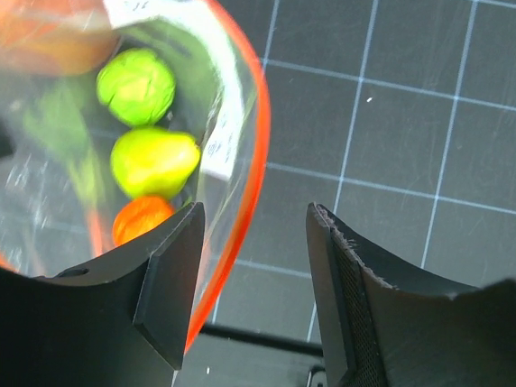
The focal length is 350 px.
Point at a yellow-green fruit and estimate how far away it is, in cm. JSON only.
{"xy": [153, 159], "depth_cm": 30.6}
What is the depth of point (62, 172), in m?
0.379
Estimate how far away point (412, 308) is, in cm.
4.8
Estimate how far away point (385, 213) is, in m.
0.378
